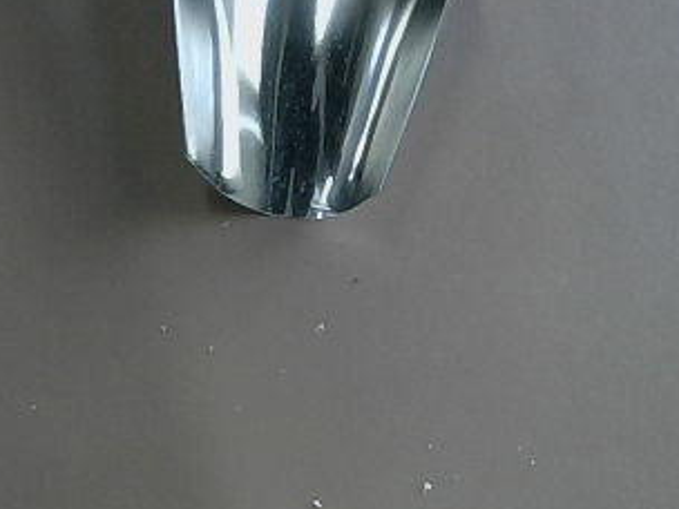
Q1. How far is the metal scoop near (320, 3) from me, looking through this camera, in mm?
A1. The metal scoop near (320, 3) sits about 350mm away.

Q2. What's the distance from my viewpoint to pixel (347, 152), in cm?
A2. I'd say 35.5cm.

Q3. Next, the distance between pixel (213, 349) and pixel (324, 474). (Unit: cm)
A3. Roughly 6.0cm in a straight line.

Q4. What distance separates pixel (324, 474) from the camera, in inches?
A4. Looks like 14.3in.

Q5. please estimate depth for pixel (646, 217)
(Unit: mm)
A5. Looks like 368mm.

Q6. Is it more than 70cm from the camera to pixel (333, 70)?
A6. no

